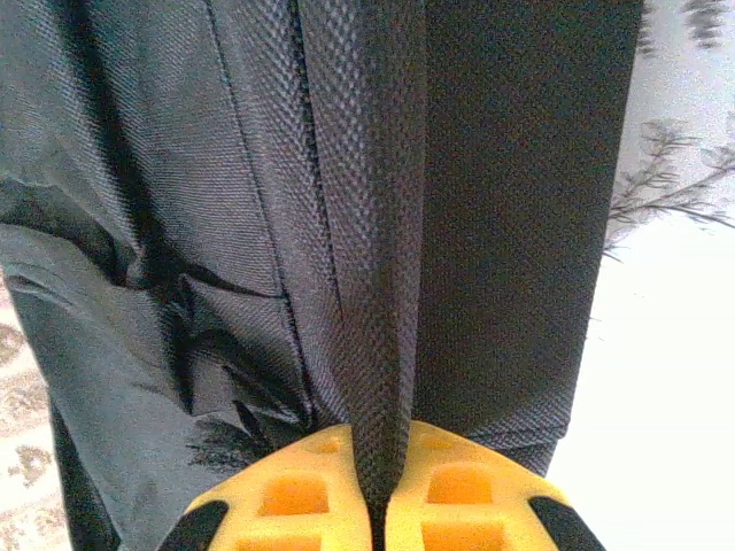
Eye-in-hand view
- Estimate the camera's range to the student bag at pixel [139, 172]. In centimeters, please.
- about 12.3 centimeters
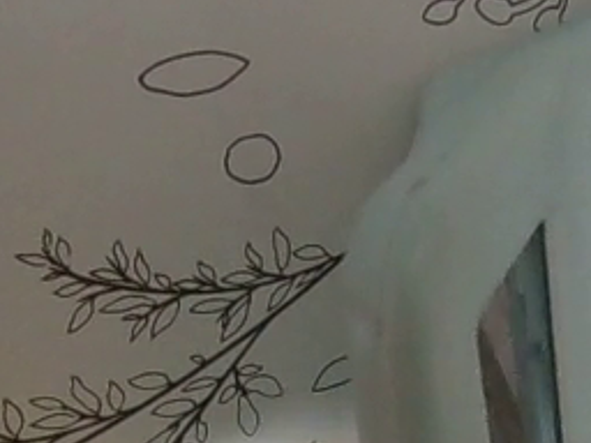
- Estimate the camera's range to point [232, 181]. In centimeters, please.
- about 9.9 centimeters
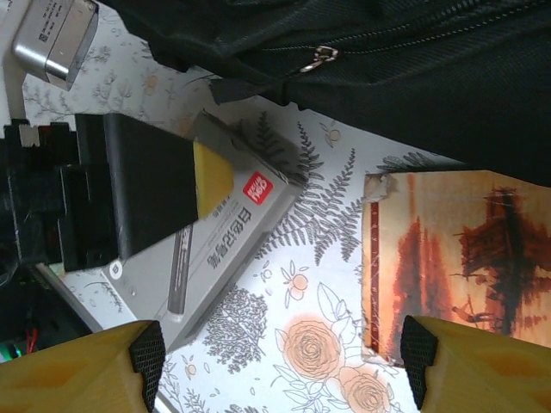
- Estimate the camera's range to the grey marker box at pixel [224, 232]. In centimeters, please.
- about 21.0 centimeters
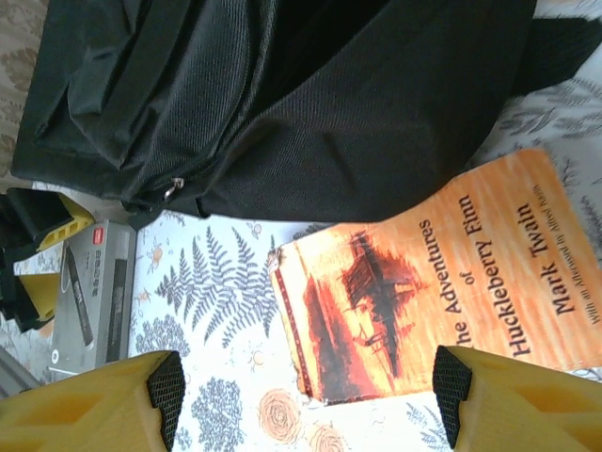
- Estimate the camera's range to the orange paperback book at pixel [423, 282]. In centimeters, please.
- about 20.3 centimeters
